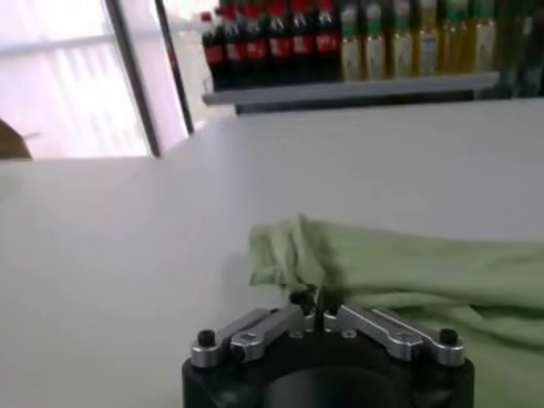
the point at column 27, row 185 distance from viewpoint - 20.0 inches
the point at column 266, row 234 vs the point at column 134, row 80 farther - the point at column 134, row 80
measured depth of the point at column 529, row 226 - 11.0 inches
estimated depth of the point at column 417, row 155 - 16.5 inches
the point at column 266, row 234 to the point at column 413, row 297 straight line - 4.8 inches
